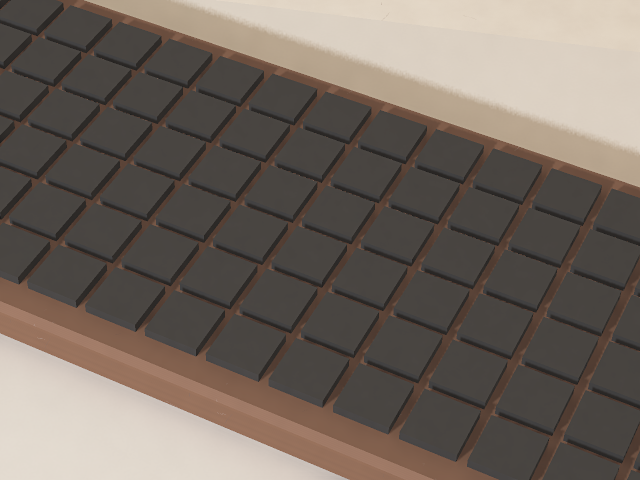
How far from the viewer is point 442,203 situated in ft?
1.508

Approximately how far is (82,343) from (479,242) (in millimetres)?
116

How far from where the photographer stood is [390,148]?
0.476 metres

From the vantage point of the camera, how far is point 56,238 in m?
0.450

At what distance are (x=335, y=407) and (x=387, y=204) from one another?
7.9 cm

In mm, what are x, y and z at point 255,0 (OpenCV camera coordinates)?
(-86, -319, 2081)

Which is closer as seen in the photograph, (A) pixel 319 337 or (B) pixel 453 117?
(A) pixel 319 337

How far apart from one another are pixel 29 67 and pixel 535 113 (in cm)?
16.5

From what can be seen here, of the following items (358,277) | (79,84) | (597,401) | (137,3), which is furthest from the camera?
(137,3)

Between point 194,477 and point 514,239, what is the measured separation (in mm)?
116

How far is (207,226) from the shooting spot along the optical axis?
17.77 inches

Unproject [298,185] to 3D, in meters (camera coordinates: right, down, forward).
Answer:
(-0.006, -0.016, 0.464)

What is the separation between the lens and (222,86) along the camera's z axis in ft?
1.622

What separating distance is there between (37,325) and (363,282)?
0.298 ft

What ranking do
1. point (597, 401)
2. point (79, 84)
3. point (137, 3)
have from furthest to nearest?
point (137, 3), point (79, 84), point (597, 401)

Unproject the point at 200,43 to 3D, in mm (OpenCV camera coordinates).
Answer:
(-39, -65, 514)

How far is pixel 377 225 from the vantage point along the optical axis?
453 mm

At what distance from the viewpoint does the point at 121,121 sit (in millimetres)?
482

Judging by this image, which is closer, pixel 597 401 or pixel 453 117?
pixel 597 401

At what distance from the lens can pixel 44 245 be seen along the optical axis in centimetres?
44.5

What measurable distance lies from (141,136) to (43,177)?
0.107 feet

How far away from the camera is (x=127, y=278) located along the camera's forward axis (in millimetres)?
437
